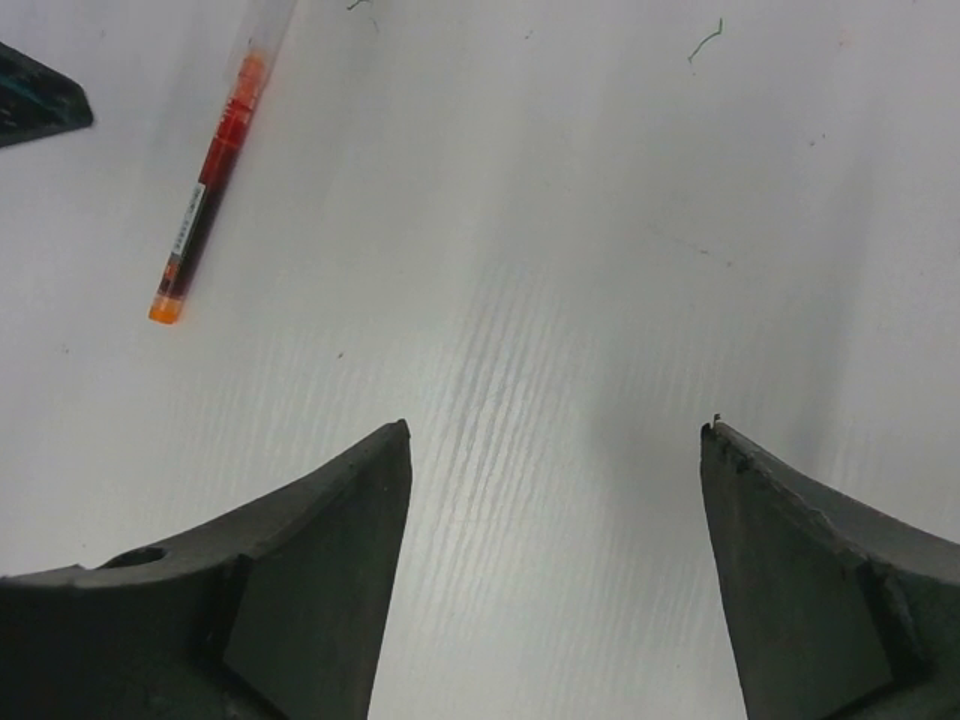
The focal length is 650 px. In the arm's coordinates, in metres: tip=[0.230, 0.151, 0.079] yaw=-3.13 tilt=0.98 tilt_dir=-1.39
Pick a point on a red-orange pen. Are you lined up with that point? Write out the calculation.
Red-orange pen: at (164, 314)
Going straight down, the gripper lands at: (607, 427)
Error right in the picture ≈ -0.178 m
Error up in the picture ≈ 0.045 m
Picture right, in the arm's axes = (cos(yaw), sin(yaw)) = (cos(-3.13), sin(-3.13)) = (-1.000, -0.012)
Picture up, in the arm's axes = (-sin(yaw), cos(yaw)) = (0.012, -1.000)
Move = error right × picture right + error up × picture up = -0.178 × (-1.000, -0.012) + 0.045 × (0.012, -1.000) = (0.179, -0.043) m
New position = tip + move = (0.230, 0.151) + (0.179, -0.043) = (0.409, 0.108) m
Distance to move = √(0.179² + (-0.043)²) = 0.184 m
Lined up (within 0.02 m)? 0.184 ≥ 0.02, so no
